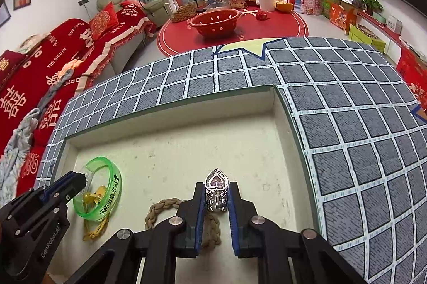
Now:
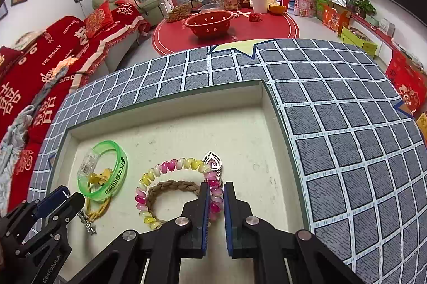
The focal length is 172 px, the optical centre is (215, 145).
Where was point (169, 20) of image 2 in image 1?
[174, 20]
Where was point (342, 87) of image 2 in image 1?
[360, 91]
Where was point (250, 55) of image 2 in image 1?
[260, 56]
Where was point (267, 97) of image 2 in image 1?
[280, 104]
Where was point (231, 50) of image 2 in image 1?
[239, 50]
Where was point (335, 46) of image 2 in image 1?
[349, 45]
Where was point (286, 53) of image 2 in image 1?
[298, 53]
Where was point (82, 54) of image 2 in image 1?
[87, 56]
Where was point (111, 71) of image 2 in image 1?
[116, 74]
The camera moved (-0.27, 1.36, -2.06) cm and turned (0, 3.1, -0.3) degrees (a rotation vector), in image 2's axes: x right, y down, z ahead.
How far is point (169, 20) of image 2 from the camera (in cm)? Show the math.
Same point in image 1: (174, 20)
Lens distortion: too large to triangulate
Depth by eye: about 75.8 cm
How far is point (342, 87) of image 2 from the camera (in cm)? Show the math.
Same point in image 1: (360, 91)
Lens distortion: too large to triangulate
Depth by eye: about 17.8 cm
